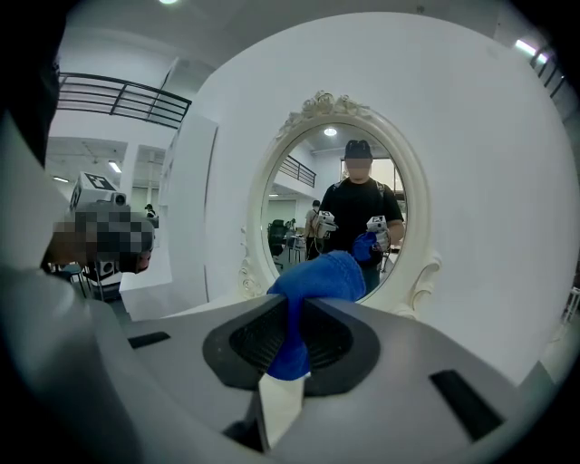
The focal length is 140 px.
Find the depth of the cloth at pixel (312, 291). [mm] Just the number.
99
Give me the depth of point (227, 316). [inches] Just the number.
2.6
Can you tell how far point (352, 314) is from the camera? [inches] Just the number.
2.7
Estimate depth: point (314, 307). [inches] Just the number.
3.4
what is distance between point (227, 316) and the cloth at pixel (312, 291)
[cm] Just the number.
6.1
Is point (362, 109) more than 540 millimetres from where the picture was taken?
No.
